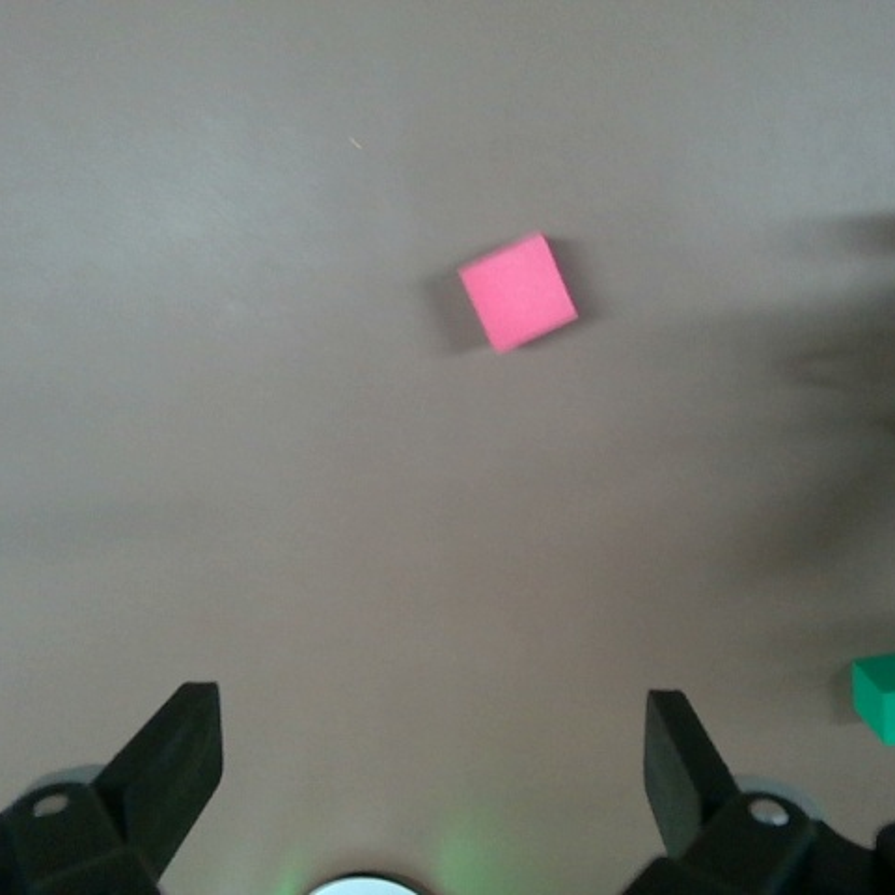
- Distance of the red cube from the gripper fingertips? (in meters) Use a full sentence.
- Measured from the fingertips, the red cube is 0.356 m away.
